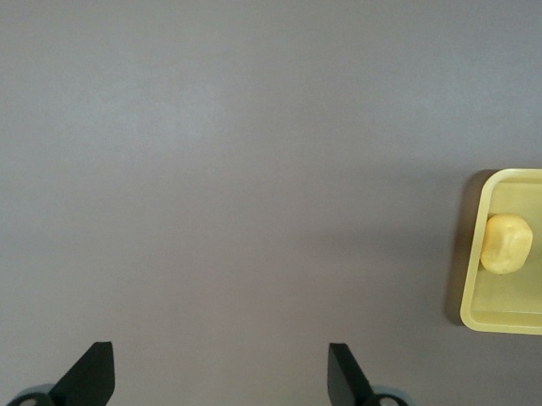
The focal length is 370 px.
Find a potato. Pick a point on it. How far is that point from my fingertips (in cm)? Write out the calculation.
Where the fingertips would meet: at (221, 367), depth ≈ 16.4 cm
Potato: at (505, 242), depth ≈ 53.2 cm
Forward = object depth − fingertip depth = 53.2 − 16.4 = 36.8 cm
Right of the fingertips ≈ 39.6 cm
Down from the fingertips ≈ -4.2 cm
Total distance = √(forward² + right² + down²) = √(36.8² + 39.6² + (-4.2)²) = 54.2 cm
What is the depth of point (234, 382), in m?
0.684
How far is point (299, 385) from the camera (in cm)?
67.0
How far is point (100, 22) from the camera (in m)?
0.558
